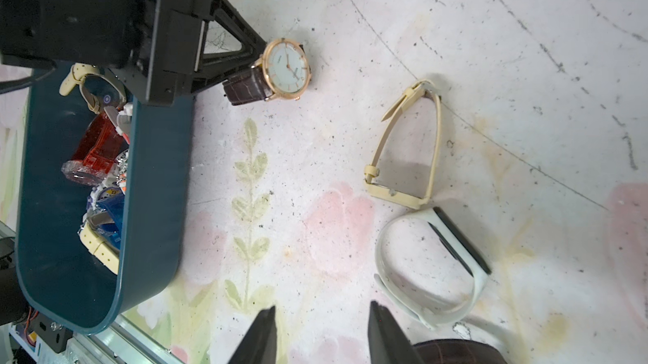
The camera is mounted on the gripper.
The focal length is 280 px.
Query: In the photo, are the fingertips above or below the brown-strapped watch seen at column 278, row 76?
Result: In the photo, the fingertips are below the brown-strapped watch seen at column 278, row 76.
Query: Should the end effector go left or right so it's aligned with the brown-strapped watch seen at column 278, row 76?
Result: To center on the brown-strapped watch seen at column 278, row 76, the arm must translate left.
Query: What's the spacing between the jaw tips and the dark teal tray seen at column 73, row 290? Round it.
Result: Measured from the fingertips, the dark teal tray is 11 in away.
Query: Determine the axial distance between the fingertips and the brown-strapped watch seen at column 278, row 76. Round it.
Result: The gripper's remaining advance to be level with the brown-strapped watch seen at column 278, row 76 is 6 in.
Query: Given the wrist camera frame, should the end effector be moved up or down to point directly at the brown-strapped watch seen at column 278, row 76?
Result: In the gripper's camera frame, the direction toward the brown-strapped watch seen at column 278, row 76 is up.
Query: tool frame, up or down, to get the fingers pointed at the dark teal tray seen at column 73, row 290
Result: To aim directly at the dark teal tray seen at column 73, row 290, the end effector must shift, in its own frame, down.
